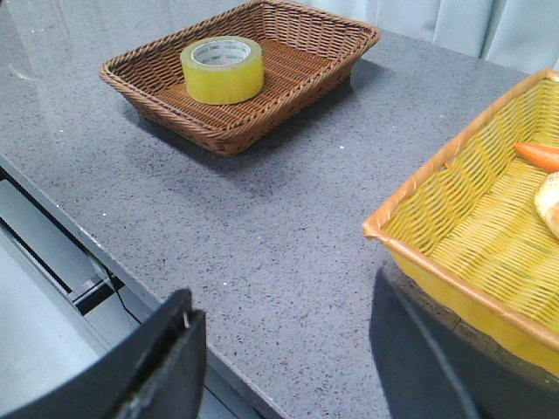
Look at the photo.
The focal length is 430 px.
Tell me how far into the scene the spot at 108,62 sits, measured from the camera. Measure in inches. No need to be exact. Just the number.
22
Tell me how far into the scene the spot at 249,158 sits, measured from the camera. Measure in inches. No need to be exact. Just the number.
21
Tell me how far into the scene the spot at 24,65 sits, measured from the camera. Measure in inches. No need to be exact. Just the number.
28
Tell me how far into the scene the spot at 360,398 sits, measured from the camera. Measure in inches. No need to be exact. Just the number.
13
